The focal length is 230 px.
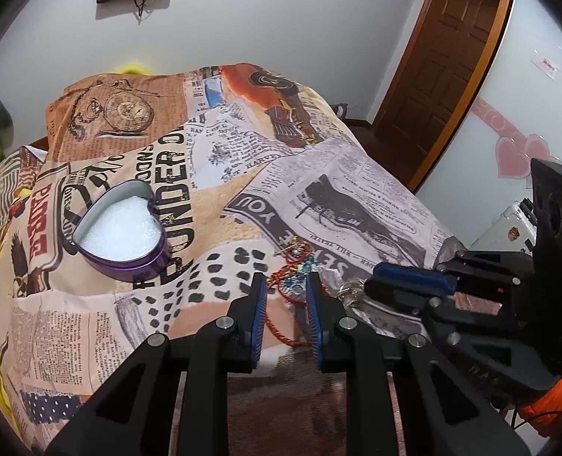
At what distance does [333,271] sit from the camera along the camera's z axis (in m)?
0.181

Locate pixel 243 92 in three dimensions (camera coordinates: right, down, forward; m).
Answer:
(-0.111, -0.387, 0.562)

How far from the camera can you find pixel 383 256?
8.05 inches

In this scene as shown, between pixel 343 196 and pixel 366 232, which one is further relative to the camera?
pixel 343 196

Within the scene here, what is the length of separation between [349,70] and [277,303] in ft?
6.437

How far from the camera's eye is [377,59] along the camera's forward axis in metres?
1.444

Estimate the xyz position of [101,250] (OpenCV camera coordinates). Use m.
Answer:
(-0.163, 0.021, 0.159)

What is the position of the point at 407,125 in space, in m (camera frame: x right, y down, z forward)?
(1.104, -0.892, 1.626)

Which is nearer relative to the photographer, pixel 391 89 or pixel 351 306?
pixel 351 306

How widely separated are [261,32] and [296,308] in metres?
1.505

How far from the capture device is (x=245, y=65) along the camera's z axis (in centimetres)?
62.0

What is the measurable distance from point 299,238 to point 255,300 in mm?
115

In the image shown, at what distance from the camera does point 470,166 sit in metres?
0.824

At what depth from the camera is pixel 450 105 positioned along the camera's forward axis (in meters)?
1.199

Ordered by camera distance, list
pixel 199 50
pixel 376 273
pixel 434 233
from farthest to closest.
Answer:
pixel 199 50 > pixel 434 233 > pixel 376 273

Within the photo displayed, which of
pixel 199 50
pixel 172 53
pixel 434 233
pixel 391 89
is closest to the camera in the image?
pixel 434 233

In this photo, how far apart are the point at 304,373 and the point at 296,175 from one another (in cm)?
20.5

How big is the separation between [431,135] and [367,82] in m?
0.743

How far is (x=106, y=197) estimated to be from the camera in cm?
18.6

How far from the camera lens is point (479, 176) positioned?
78.3 centimetres

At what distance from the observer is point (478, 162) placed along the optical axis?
77.4cm

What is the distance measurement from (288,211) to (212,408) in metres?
0.193

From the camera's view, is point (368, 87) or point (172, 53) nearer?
point (172, 53)
